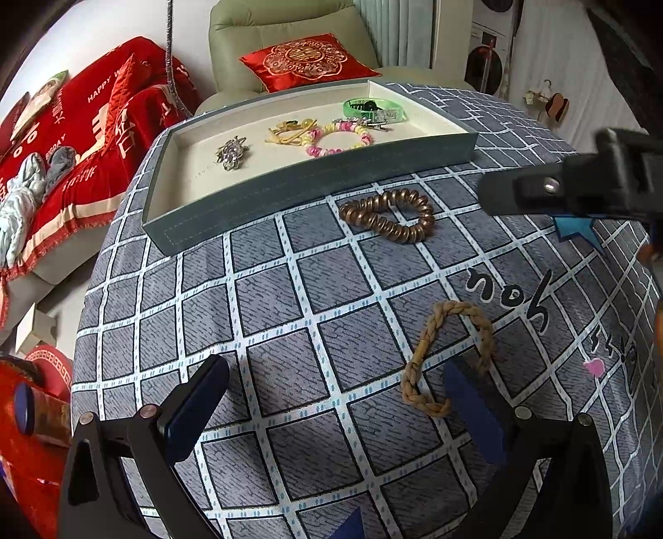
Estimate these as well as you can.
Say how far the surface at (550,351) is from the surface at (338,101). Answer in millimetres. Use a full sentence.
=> Measured point to point, the surface at (550,351) and the surface at (338,101) are 378 millimetres apart.
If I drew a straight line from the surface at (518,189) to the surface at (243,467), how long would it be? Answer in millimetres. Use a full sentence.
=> Measured in 3D, the distance from the surface at (518,189) to the surface at (243,467) is 163 millimetres.
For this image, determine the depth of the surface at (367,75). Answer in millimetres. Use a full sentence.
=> The camera depth at the surface at (367,75) is 685 millimetres.
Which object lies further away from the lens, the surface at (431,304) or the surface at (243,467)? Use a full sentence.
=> Looking at the surface at (431,304) and the surface at (243,467), the one further back is the surface at (431,304).
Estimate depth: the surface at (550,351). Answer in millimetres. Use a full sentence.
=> The surface at (550,351) appears at a camera distance of 110 millimetres.
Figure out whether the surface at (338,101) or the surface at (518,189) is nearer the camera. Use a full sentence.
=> When the surface at (518,189) and the surface at (338,101) are compared by distance to the camera, the closer is the surface at (518,189).
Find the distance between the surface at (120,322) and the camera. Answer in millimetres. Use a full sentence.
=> Measured from the camera, the surface at (120,322) is 132 millimetres away.
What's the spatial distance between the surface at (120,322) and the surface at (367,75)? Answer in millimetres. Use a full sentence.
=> The estimated distance from the surface at (367,75) to the surface at (120,322) is 985 millimetres.
